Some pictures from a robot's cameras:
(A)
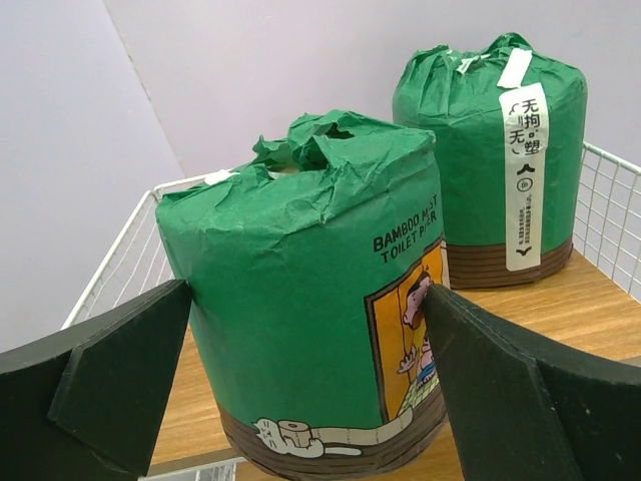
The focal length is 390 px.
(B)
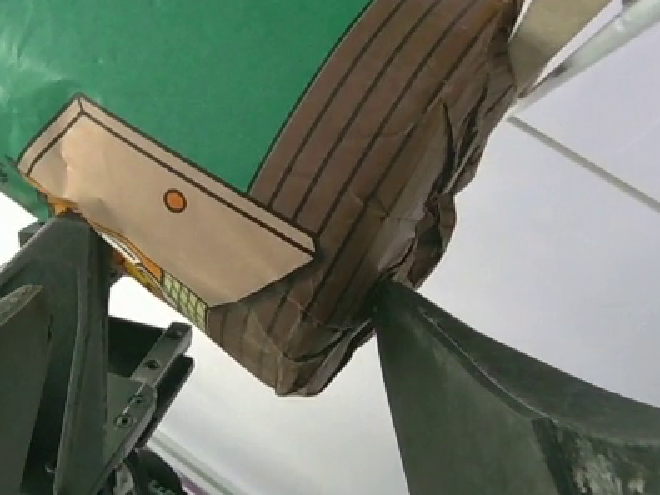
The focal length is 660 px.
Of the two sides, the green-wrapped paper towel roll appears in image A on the right.
